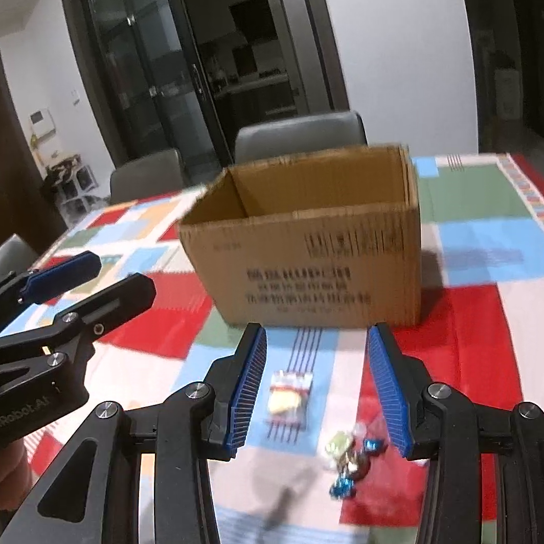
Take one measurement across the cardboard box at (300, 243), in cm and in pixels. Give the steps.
Physical size ~ 20.4 cm
Edge pixels: (296, 155), (304, 325)
Size in the image = sqrt((304 - 296)**2 + (325 - 155)**2) = 170 px
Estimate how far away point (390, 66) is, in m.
1.189
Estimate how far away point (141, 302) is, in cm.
13.1
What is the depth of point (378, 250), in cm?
26.0
